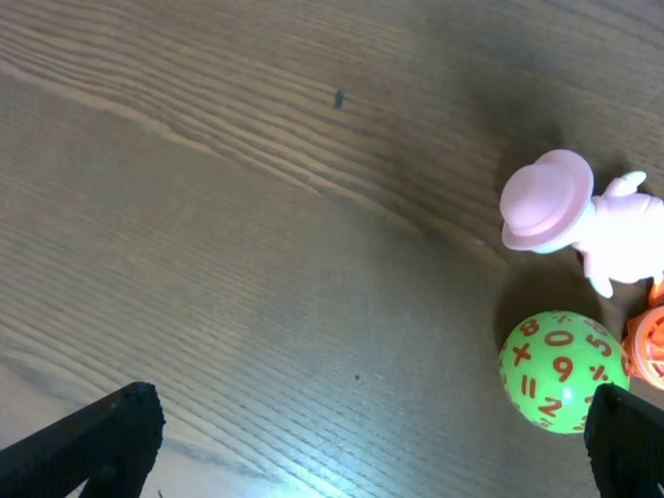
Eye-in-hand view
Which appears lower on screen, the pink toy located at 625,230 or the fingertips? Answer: In the frame, the fingertips appear lower than the pink toy located at 625,230.
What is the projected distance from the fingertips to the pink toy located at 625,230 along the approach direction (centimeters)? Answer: Approx. 16.6 cm.
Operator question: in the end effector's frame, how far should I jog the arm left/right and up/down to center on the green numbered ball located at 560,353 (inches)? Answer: Move 3.9 in right and 2.9 in down.
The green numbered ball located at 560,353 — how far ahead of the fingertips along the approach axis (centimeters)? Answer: The green numbered ball located at 560,353: 10.9 cm.
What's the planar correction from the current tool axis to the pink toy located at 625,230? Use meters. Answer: Go 0.151 m right and 0.031 m down.
